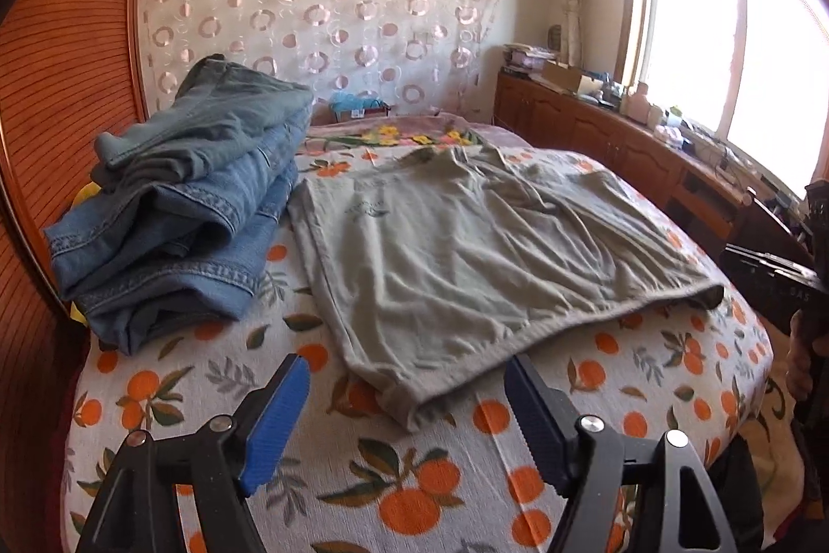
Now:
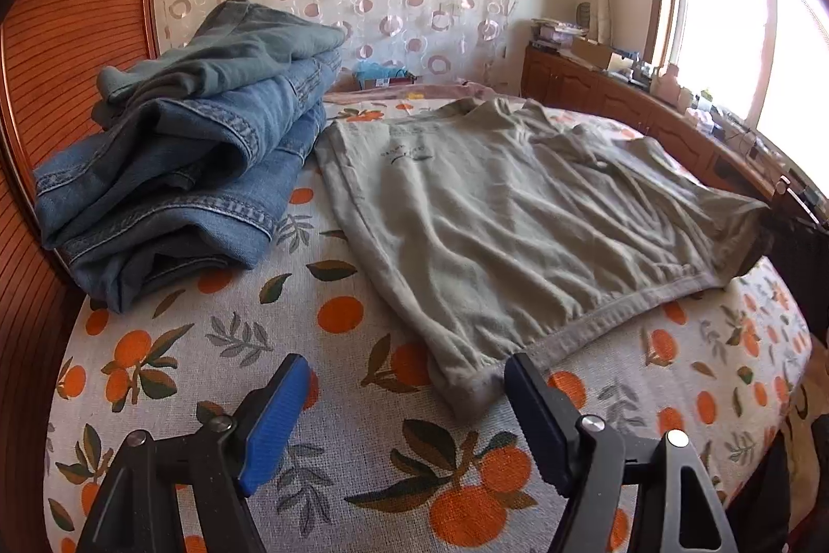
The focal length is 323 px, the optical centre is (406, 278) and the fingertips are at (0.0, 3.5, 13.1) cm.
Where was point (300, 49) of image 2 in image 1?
[272, 121]
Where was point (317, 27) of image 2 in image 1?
[288, 91]
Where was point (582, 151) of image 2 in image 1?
[530, 196]
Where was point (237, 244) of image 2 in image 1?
[226, 302]
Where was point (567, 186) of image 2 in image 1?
[511, 233]
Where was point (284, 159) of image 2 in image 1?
[260, 223]
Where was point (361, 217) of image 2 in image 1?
[325, 277]
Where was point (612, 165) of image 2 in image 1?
[560, 205]
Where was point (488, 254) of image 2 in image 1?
[430, 306]
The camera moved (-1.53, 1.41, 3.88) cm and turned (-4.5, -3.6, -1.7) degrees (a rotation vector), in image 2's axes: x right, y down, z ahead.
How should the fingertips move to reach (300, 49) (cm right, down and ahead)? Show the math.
In image 1: (272, 121)
Lens distortion: too large to triangulate
Depth ≈ 17.1 cm
Right of the camera ≈ -7.2 cm
Down from the camera ≈ -15.7 cm
From the fingertips = (right, down, depth) - fingertips = (-7.2, -15.7, 17.1) - (0.0, 3.5, 13.1) = (-7.2, -19.2, 4.0) cm
Is that point where the fingertips would close? no
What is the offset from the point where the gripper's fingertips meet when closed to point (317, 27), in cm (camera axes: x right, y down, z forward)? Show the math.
In image 1: (288, 91)
Lens distortion: too large to triangulate
Depth ≈ 20.3 cm
Right of the camera ≈ -7.4 cm
Down from the camera ≈ -21.2 cm
From the fingertips = (right, down, depth) - fingertips = (-7.4, -21.2, 20.3) - (0.0, 3.5, 13.1) = (-7.4, -24.7, 7.2) cm
Is that point where the fingertips would close? no
